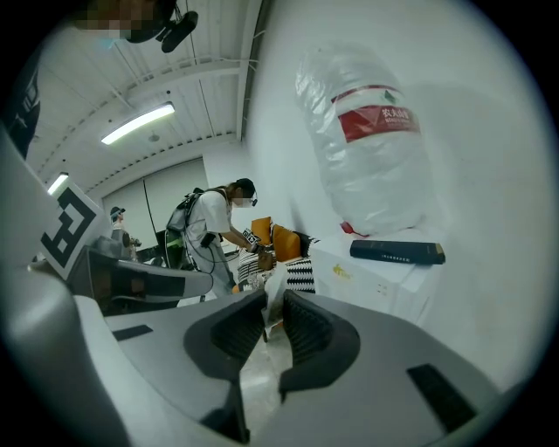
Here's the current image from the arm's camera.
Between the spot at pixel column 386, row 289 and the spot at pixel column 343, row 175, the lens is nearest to the spot at pixel column 386, row 289.
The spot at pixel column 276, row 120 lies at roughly 1.05 meters from the camera.
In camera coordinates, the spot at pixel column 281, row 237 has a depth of 1.22 meters.
